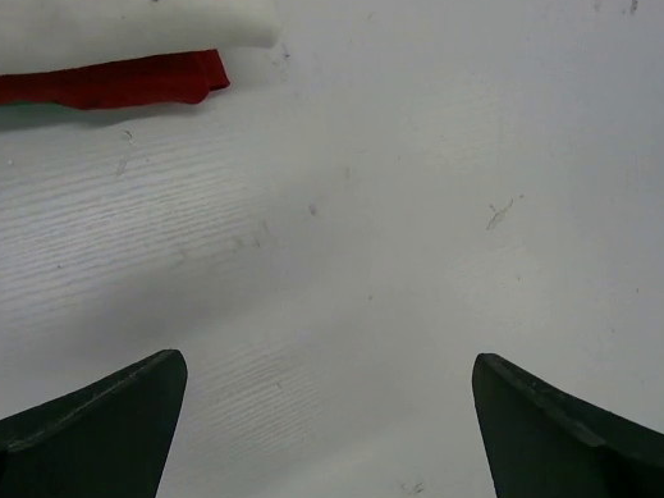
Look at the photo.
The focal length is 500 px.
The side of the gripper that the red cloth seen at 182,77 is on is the left.
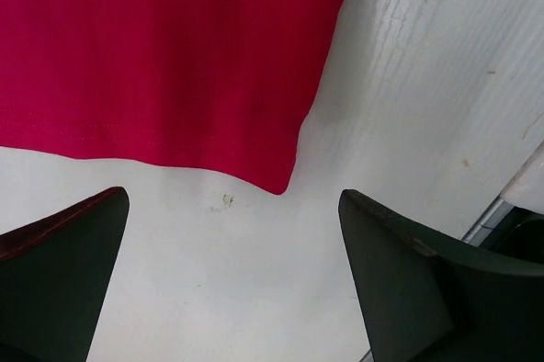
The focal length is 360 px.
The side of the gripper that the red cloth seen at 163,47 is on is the left.
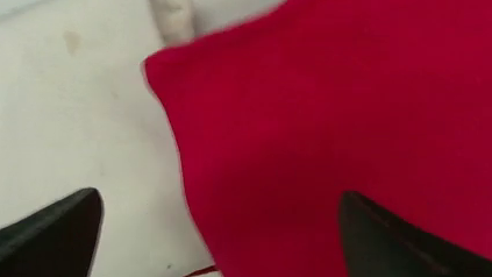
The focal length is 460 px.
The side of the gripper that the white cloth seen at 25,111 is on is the left.
